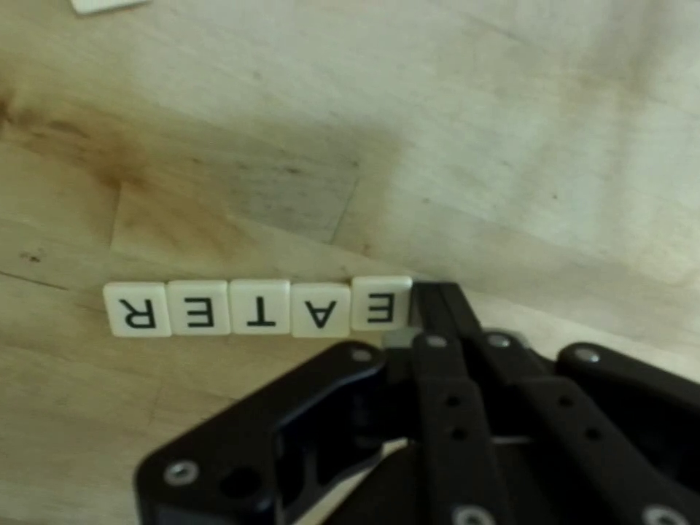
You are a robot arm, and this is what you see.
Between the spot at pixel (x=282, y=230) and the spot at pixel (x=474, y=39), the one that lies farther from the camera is the spot at pixel (x=282, y=230).
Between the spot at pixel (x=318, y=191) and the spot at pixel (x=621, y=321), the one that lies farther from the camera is the spot at pixel (x=621, y=321).
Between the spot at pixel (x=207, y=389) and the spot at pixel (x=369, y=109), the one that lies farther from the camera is the spot at pixel (x=207, y=389).
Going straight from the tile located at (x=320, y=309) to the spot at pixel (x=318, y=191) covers 4 centimetres.
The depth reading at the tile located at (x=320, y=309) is 17 centimetres.
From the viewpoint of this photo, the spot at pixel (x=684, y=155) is 15 centimetres away.
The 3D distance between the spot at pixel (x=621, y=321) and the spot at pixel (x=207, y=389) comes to 14 centimetres.
